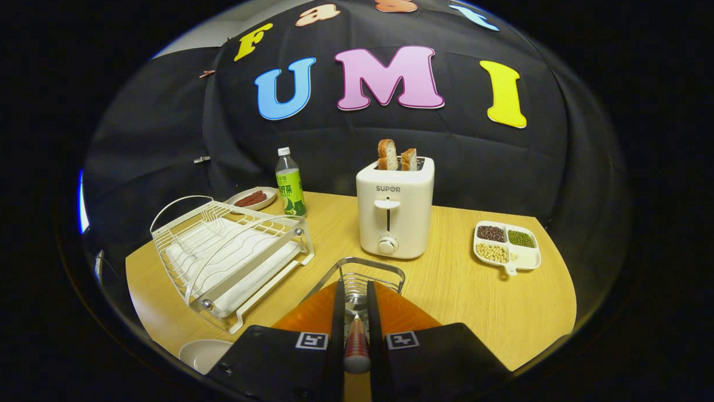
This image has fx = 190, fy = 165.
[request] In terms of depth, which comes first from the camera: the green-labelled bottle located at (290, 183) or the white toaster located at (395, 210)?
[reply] The white toaster.
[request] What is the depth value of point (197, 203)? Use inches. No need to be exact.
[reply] 33 inches.
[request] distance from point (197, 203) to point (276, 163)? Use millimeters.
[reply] 625 millimeters.
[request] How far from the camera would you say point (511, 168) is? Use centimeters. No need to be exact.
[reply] 47 centimeters.
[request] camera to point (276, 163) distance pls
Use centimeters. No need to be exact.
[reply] 79 centimeters.
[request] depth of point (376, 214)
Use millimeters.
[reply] 287 millimeters.
